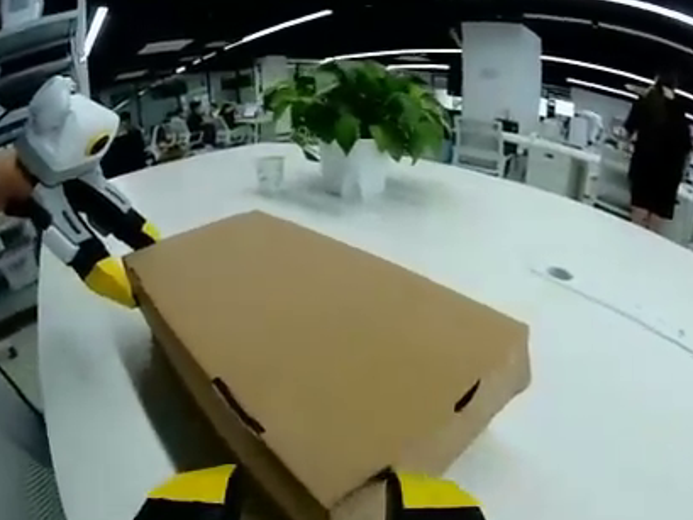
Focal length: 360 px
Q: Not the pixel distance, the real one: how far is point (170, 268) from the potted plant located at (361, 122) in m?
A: Approximately 0.495 m.
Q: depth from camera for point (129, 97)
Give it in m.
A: Looks like 5.043 m.
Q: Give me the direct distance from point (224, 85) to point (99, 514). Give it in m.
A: 6.774 m or so.
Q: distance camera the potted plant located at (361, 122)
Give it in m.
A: That's 0.633 m.
